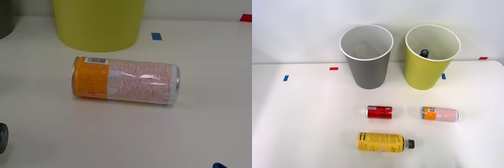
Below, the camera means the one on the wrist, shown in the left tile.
**How far does the slim can at pixel <124, 79> extend at its longest, in millimetres?**
I'd put the slim can at pixel <124, 79> at 131 mm.

**Does the slim can at pixel <124, 79> measure wider than 80 mm across?**
no

